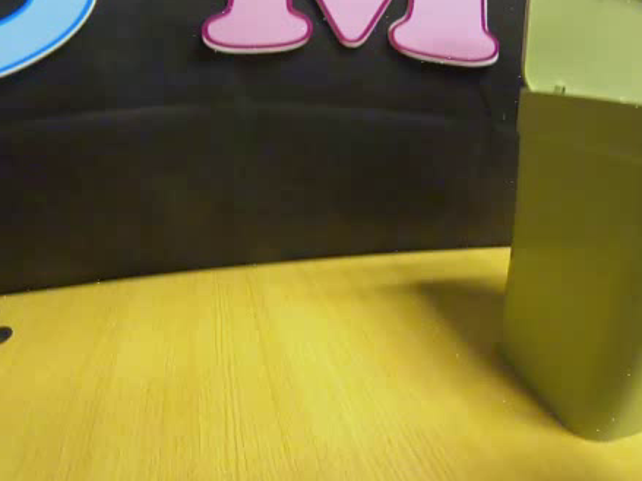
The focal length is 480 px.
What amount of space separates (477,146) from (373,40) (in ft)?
0.672

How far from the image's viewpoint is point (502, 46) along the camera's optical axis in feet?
1.738

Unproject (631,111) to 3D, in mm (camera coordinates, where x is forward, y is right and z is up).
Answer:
(254, 204, 111)

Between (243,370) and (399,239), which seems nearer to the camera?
(243,370)

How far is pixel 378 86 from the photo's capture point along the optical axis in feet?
1.765

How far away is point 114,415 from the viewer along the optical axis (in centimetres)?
33.2

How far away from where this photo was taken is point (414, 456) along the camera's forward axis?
30.0 cm

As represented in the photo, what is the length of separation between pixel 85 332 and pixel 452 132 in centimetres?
52.0

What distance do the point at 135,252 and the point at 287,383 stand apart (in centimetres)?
30.5

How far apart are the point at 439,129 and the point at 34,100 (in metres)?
0.476

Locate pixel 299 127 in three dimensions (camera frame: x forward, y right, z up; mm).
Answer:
(538, -23, 151)

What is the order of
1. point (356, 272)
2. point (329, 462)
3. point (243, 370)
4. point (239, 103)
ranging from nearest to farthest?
point (329, 462), point (243, 370), point (239, 103), point (356, 272)

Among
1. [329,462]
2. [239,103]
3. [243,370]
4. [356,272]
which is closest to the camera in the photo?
[329,462]

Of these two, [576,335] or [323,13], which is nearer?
[576,335]

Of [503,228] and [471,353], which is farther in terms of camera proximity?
[503,228]

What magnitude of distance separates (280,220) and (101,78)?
11.60 inches

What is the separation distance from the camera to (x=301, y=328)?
1.565 feet

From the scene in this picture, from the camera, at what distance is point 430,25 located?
50.7cm

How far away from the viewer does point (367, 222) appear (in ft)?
2.071

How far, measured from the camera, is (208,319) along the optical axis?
0.496 m

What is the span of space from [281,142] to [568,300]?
1.187ft

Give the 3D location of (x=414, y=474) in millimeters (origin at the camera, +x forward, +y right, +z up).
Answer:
(281, 69, -179)

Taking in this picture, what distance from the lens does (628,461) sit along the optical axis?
280 mm
